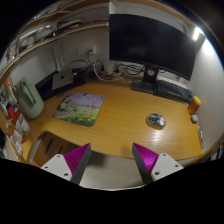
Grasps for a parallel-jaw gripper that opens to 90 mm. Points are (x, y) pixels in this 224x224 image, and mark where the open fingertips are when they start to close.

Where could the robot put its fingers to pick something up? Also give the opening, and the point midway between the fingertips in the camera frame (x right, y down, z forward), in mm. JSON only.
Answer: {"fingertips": [[148, 114], [154, 127]], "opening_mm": 78, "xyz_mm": [190, 44, 391]}

